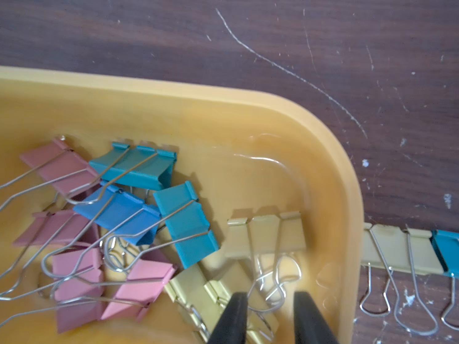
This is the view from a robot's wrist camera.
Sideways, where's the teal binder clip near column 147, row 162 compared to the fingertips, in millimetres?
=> left by 84
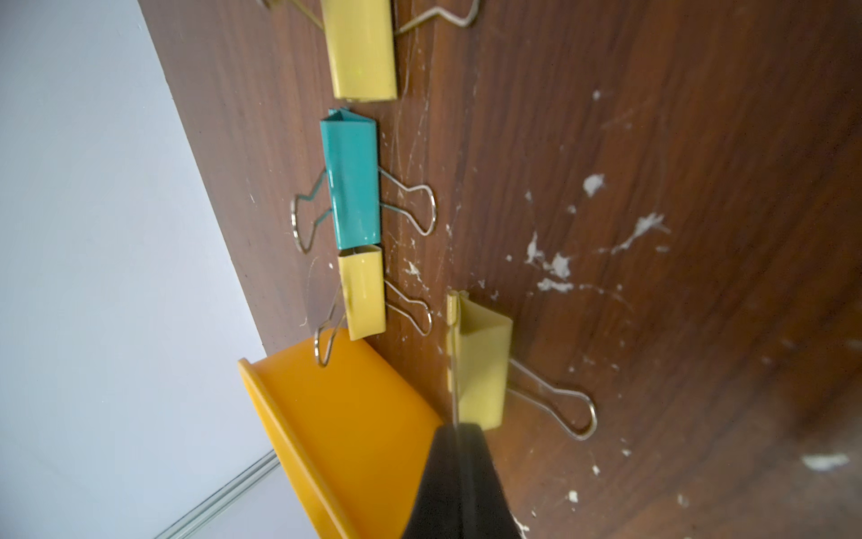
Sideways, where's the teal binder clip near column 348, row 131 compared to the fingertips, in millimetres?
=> left by 38
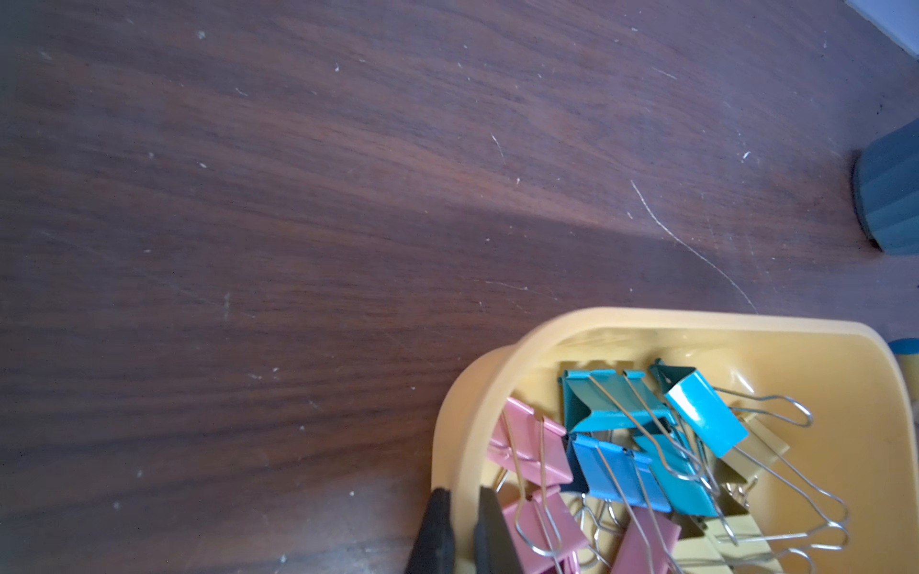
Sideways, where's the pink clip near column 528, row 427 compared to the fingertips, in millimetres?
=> right by 31
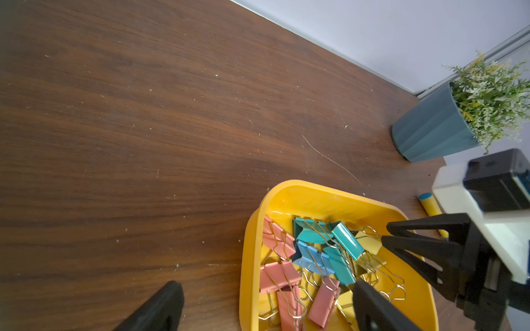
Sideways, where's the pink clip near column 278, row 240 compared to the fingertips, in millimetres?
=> right by 15
